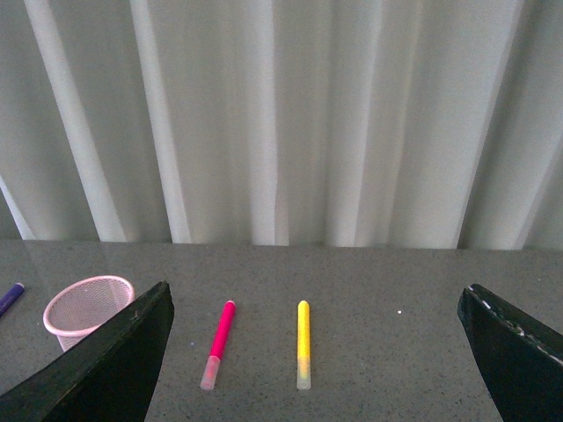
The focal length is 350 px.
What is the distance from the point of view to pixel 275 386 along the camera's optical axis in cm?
39.8

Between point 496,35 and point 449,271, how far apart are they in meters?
0.355

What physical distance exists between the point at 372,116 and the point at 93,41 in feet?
1.415

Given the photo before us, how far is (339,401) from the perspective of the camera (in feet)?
1.254

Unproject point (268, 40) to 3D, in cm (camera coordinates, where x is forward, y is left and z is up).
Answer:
(48.2, 1.8, 24.2)

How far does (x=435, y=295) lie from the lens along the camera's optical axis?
530 mm

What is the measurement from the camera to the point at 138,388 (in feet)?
0.268

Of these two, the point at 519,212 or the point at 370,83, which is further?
the point at 519,212

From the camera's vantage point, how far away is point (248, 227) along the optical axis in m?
0.693

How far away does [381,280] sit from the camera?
56.3cm

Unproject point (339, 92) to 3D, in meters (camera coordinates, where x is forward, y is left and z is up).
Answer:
(0.548, -0.090, 0.193)

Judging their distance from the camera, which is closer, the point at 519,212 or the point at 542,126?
the point at 542,126

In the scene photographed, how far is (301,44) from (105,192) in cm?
40.9

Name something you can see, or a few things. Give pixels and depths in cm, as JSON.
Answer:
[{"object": "cup", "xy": [86, 308], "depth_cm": 39.8}, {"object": "pink pen", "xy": [218, 341], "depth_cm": 44.1}]

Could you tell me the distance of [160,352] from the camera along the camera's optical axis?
9.2cm

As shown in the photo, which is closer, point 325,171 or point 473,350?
point 473,350

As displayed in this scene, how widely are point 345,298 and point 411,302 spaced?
9.7 cm

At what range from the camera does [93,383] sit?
0.066 meters
